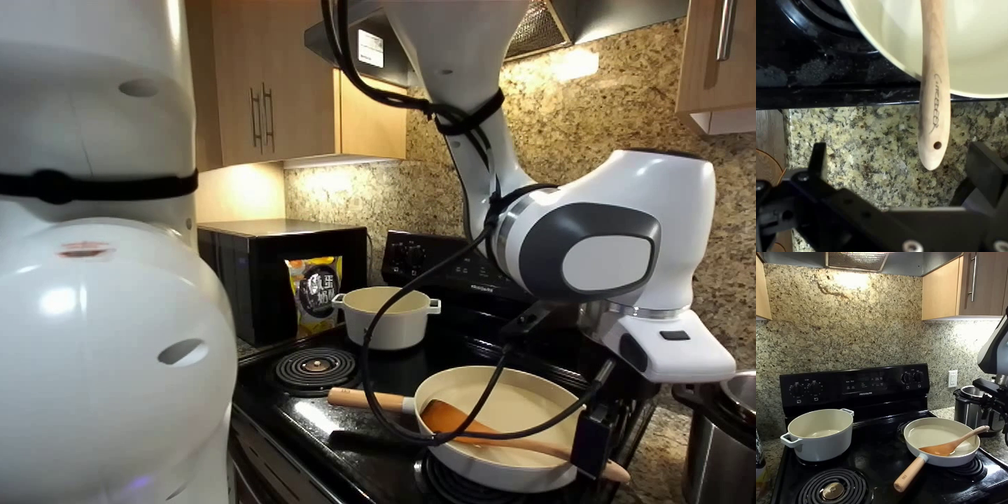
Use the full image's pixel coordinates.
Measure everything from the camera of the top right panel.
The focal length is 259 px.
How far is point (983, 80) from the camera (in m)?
0.228
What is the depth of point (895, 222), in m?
0.078
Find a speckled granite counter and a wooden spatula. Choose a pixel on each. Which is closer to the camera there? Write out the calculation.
Speckled granite counter: at (869, 152), depth ≈ 34.2 cm
Wooden spatula: at (934, 88), depth ≈ 17.9 cm
Compare the depths: 17.9 < 34.2
Answer: wooden spatula
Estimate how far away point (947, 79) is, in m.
0.181
